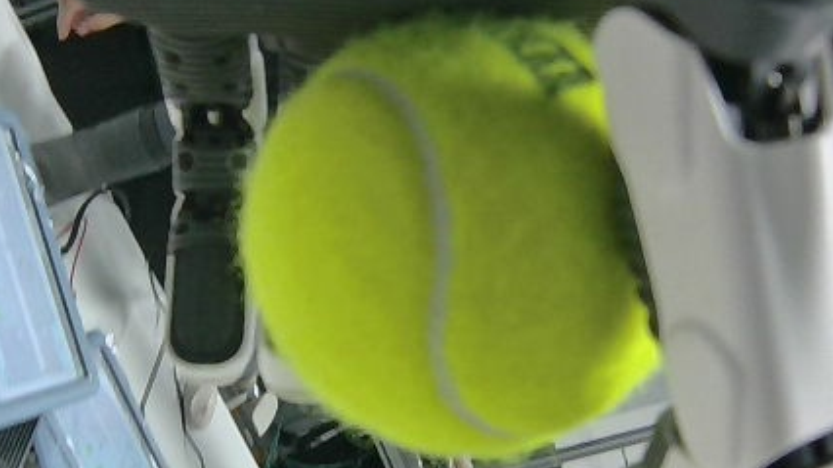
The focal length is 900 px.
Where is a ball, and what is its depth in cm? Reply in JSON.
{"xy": [440, 282], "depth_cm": 9.7}
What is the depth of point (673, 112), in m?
0.078
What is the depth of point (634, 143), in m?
0.083
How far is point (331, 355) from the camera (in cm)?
10.8
